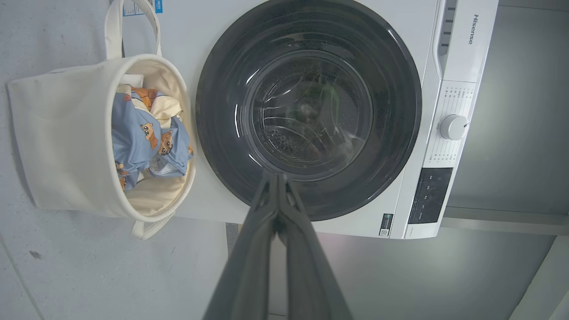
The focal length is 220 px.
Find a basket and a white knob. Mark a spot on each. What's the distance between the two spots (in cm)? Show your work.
Basket: pixel (58, 134), depth ≈ 31.5 cm
White knob: pixel (453, 126), depth ≈ 45.4 cm
Gap in the image plane ≈ 70.3 cm
Depth gap = 45.4 − 31.5 = 13.9 cm
Distance = √(gap in the image plane² + depth gap²) = √(70.3² + 13.9²) = 71.7 cm
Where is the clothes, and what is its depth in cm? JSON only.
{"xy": [142, 138], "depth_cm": 34.7}
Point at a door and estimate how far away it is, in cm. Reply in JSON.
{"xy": [306, 106], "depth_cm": 51.7}
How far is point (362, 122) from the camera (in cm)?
48.8
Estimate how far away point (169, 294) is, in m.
0.813
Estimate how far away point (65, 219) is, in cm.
42.7
